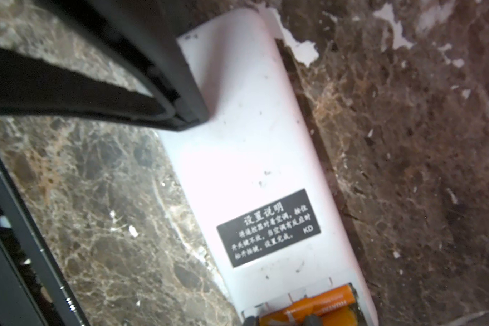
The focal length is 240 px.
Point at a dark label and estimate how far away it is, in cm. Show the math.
Pixel: (279, 224)
Opposite edges: (224, 247), (312, 210)
Size in the image = √((312 - 224)² + (247 - 210)²) = 95 px
Real size ≈ 3.6 cm
Distance from the camera = focal length × real size / size in the image = 240 × 3.6 / 95 = 9.1 cm
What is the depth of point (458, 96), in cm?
10.1
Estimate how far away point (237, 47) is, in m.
0.086
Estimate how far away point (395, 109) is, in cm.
10.2
